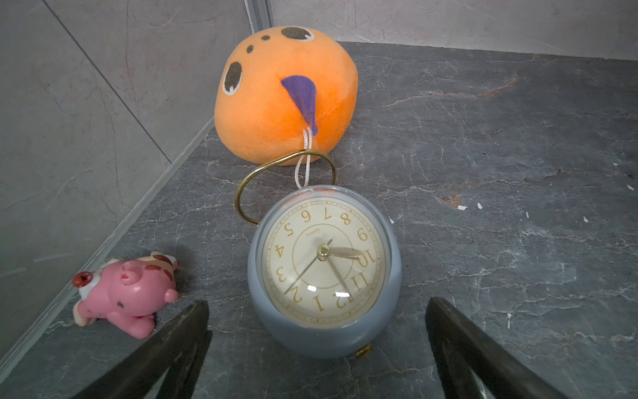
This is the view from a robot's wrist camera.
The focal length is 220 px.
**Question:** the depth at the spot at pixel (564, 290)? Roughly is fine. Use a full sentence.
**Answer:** The distance between the lens and the spot at pixel (564, 290) is 0.14 m.

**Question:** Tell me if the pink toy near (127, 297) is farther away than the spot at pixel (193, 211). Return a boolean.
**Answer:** False

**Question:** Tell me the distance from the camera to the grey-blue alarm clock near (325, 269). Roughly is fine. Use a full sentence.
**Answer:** The camera sees the grey-blue alarm clock near (325, 269) at a depth of 0.12 m.

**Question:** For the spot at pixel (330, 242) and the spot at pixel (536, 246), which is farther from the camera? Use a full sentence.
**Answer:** As for the spot at pixel (330, 242) and the spot at pixel (536, 246), the farther away is the spot at pixel (536, 246).

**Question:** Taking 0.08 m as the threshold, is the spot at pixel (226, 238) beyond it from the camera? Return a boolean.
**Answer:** True

